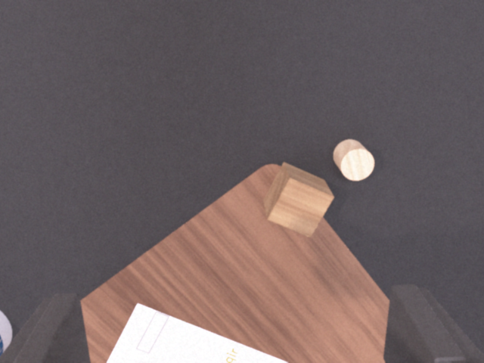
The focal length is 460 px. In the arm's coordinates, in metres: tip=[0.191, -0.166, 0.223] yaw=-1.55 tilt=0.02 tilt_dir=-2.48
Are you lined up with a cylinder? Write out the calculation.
Cylinder: pixel (353, 159)
Going straight down, the gripper lands at: (228, 141)
Offset right in the image ≈ 0.076 m
Offset up in the image ≈ -0.008 m
Image right, in the arm's axes = (cos(yaw), sin(yaw)) = (cos(-1.55), sin(-1.55)) = (0.021, -1.000)
Image up, in the arm's axes = (-sin(yaw), cos(yaw)) = (1.000, 0.021)
Move = offset right × image right + offset up × image up = 0.076 × (0.021, -1.000) + (-0.008) × (1.000, 0.021) = (-0.006, -0.076) m
New position = tip + move = (0.191, -0.166) + (-0.006, -0.076) = (0.185, -0.242) m
Distance to move = √((-0.006)² + (-0.076)²) = 0.076 m
Lined up (within 0.02 m)? 0.076 ≥ 0.02, so no
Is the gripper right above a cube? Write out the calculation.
Cube: pixel (297, 200)
Going straight down, the gripper lands at: (228, 141)
Offset right in the image ≈ 0.040 m
Offset up in the image ≈ -0.029 m
Image right, in the arm's axes = (cos(yaw), sin(yaw)) = (cos(-1.55), sin(-1.55)) = (0.021, -1.000)
Image up, in the arm's axes = (-sin(yaw), cos(yaw)) = (1.000, 0.021)
Move = offset right × image right + offset up × image up = 0.040 × (0.021, -1.000) + (-0.029) × (1.000, 0.021) = (-0.028, -0.041) m
New position = tip + move = (0.191, -0.166) + (-0.028, -0.041) = (0.163, -0.207) m
Distance to move = √((-0.028)² + (-0.041)²) = 0.050 m
Lined up (within 0.02 m)? 0.050 ≥ 0.02, so no
